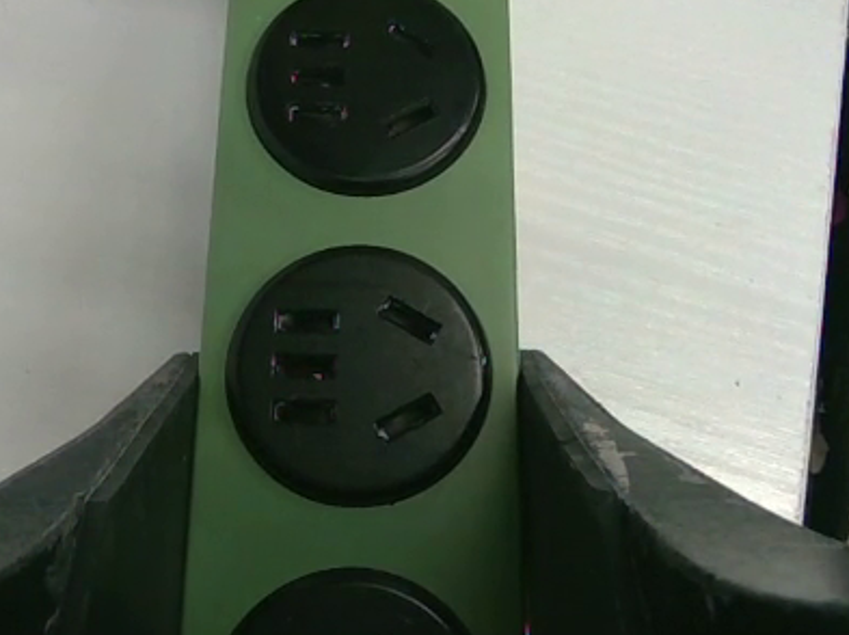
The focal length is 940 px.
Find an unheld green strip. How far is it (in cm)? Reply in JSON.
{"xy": [437, 538], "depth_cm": 12.4}
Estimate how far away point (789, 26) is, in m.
0.199
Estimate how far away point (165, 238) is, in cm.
17.6
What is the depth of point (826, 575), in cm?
6.5
